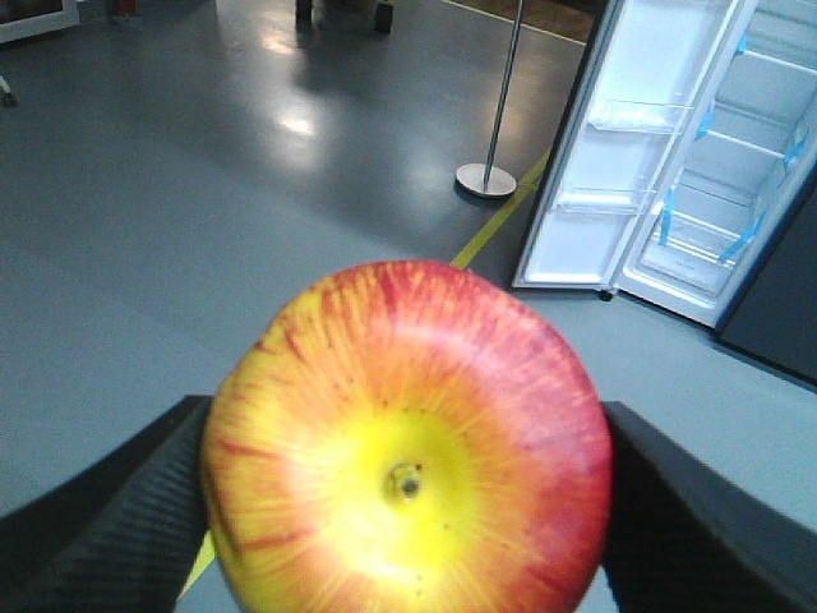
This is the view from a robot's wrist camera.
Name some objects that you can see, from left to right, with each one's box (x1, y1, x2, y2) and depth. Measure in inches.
metal pole stand: [0, 74, 18, 107]; 105.3 in
metal pole stand: [456, 0, 525, 198]; 106.6 in
open white refrigerator: [513, 0, 817, 327]; 72.1 in

